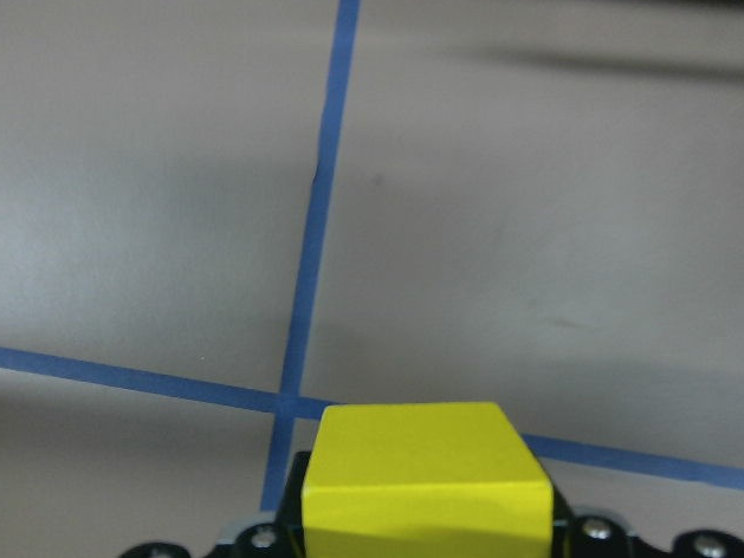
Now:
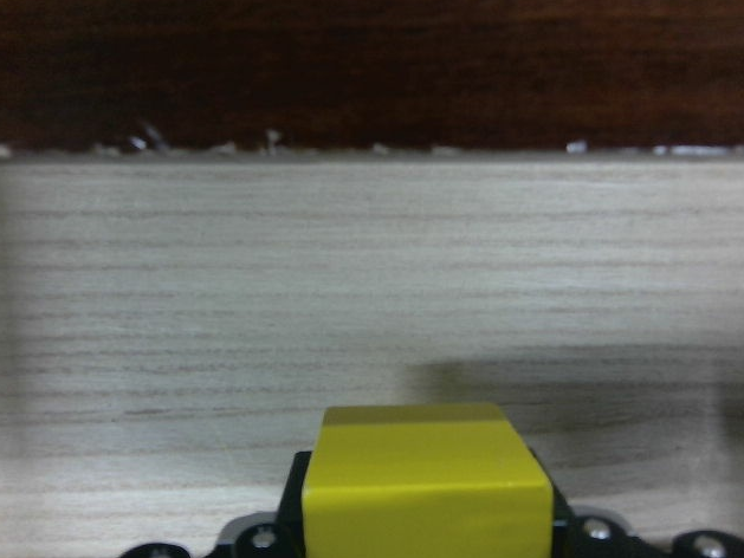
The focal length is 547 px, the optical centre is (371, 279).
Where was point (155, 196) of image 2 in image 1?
out of view
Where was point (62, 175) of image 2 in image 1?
out of view
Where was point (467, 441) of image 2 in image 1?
moved
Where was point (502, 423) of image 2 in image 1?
moved
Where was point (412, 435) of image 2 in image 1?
moved
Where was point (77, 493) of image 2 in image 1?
out of view
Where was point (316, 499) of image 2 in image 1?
moved
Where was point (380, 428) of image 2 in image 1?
moved
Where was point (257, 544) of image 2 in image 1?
on the gripper
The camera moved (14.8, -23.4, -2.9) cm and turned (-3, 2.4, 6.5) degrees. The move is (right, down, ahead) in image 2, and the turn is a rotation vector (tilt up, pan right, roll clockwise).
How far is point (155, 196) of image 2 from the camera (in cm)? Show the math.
In image 1: out of view, so can't triangulate
Depth by eye ≈ 17.1 cm
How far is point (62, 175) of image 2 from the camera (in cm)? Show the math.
In image 1: out of view, so can't triangulate
Depth by eye ≈ 16.9 cm
